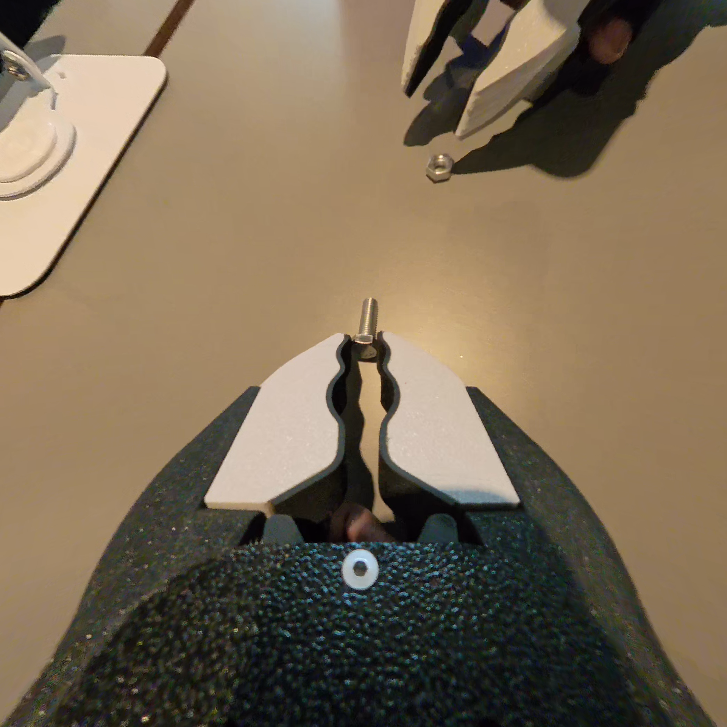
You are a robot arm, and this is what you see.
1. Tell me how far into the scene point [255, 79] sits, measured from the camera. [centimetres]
23.0
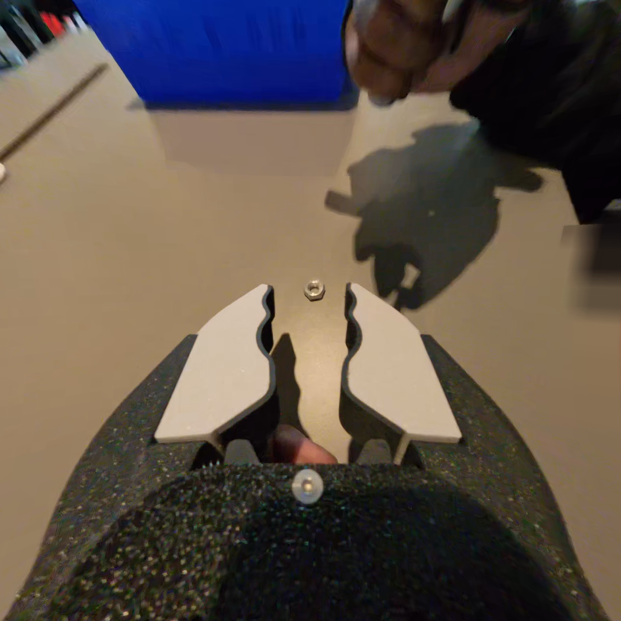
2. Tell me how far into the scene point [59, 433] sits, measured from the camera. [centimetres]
15.9
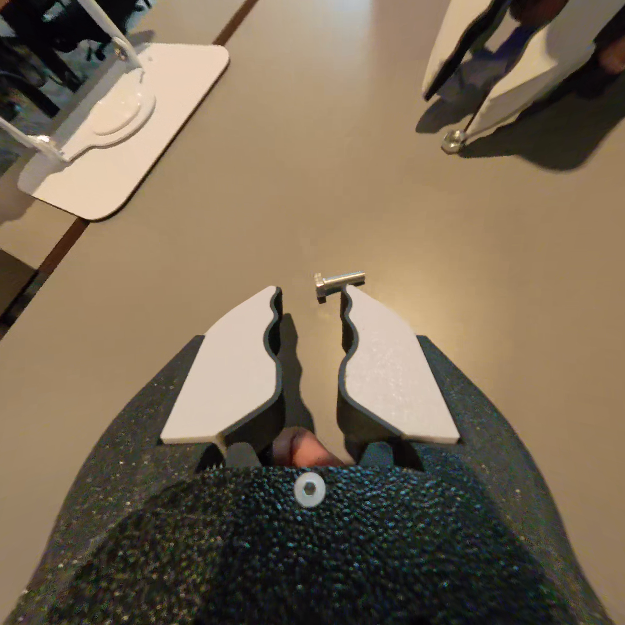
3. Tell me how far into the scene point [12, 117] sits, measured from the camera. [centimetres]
215.3
